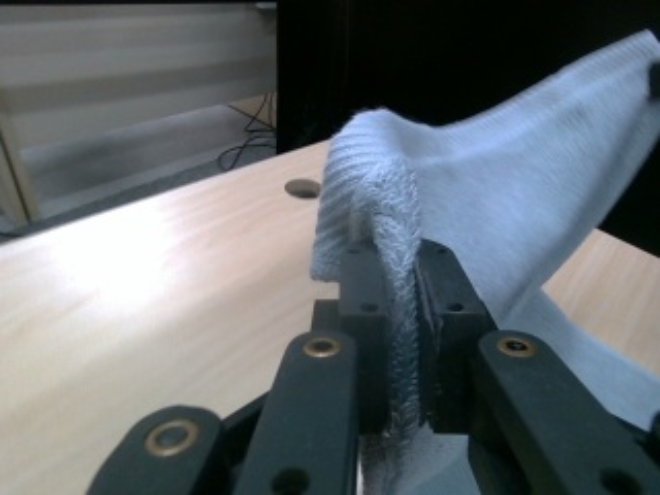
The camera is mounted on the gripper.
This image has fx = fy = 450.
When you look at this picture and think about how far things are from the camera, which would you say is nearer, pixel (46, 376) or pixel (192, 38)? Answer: pixel (46, 376)
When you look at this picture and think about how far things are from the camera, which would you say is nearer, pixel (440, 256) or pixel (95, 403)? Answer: pixel (440, 256)
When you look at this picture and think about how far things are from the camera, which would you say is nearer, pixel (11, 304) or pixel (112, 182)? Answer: pixel (11, 304)
